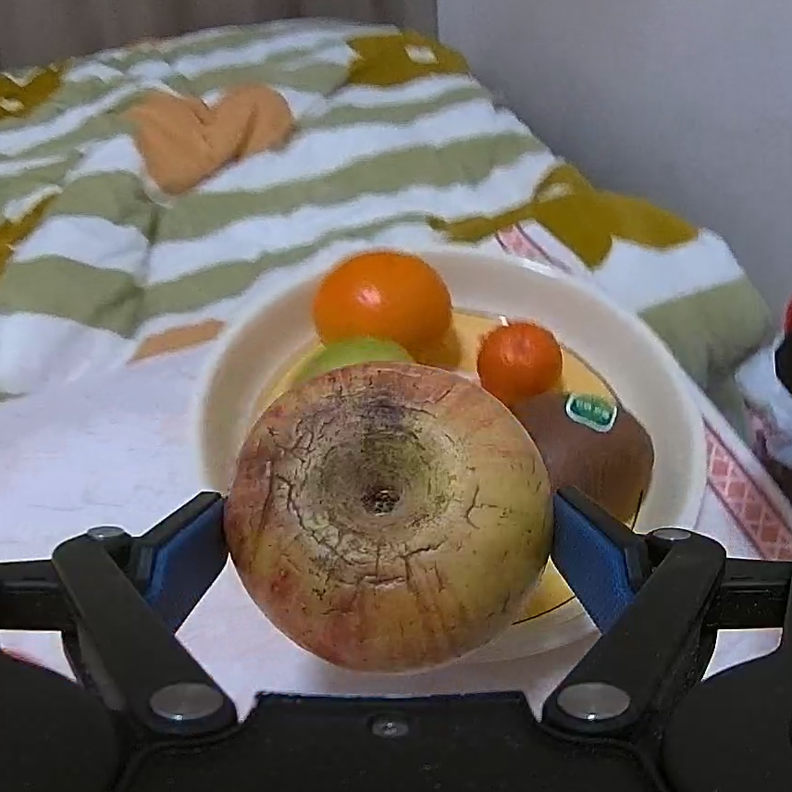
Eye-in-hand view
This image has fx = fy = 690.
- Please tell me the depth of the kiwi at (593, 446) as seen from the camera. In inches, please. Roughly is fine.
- Around 9 inches.
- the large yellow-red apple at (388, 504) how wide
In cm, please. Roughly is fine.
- About 7 centimeters across.
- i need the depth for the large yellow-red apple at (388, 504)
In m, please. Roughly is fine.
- Depth: 0.13 meters.
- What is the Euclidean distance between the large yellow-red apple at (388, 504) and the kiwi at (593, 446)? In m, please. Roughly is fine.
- Roughly 0.13 meters.
